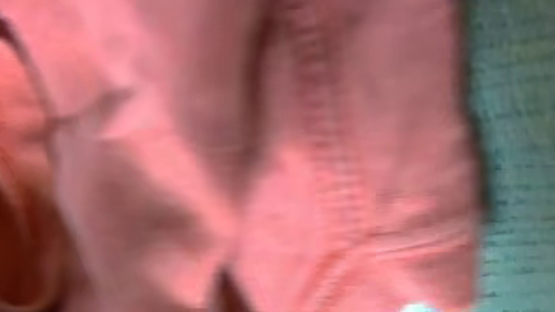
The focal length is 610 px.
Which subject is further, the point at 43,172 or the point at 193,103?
the point at 43,172

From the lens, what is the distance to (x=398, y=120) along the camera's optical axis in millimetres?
118

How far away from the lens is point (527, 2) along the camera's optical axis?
4.30 inches

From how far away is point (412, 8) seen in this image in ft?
0.36

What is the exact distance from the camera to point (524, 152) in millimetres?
120

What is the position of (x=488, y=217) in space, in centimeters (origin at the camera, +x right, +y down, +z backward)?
(4.6, 1.3, -12.8)

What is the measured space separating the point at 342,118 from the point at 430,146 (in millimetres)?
18

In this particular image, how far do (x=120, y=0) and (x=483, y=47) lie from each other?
0.228ft

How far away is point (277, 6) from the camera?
113 millimetres

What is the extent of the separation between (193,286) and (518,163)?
0.249 feet

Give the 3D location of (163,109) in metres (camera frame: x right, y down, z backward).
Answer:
(-0.023, -0.009, -0.125)

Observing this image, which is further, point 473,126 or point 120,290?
point 120,290

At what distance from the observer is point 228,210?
13.1cm

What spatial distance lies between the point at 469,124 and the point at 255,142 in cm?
4.3

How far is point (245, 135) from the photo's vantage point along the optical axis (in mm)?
125

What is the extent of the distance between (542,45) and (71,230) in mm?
109

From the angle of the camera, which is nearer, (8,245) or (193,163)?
(193,163)

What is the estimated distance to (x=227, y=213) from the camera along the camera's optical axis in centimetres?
13.2

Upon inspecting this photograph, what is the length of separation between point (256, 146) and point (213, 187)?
0.01 m

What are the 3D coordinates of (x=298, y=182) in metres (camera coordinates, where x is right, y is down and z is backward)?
(0.005, 0.006, -0.128)

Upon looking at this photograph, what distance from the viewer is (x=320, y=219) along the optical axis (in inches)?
5.11
